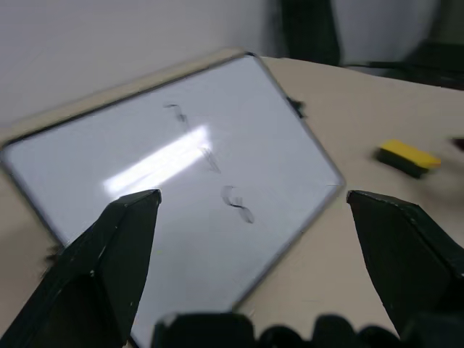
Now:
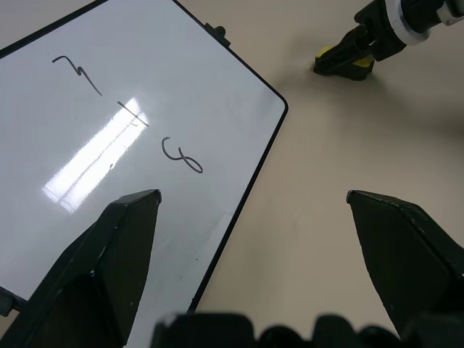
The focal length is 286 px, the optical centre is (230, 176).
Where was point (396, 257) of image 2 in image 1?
on the gripper
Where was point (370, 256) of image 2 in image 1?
on the gripper
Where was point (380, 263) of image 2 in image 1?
on the gripper
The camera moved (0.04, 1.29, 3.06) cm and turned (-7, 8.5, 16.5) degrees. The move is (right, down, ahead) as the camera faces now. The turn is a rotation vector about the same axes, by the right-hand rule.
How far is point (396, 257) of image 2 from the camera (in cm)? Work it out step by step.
Same point in image 1: it moves with the camera, so can't triangulate
Estimated depth ~ 7.4 cm
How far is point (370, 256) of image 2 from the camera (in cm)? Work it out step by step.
Same point in image 1: it moves with the camera, so can't triangulate
Estimated depth ~ 8.8 cm
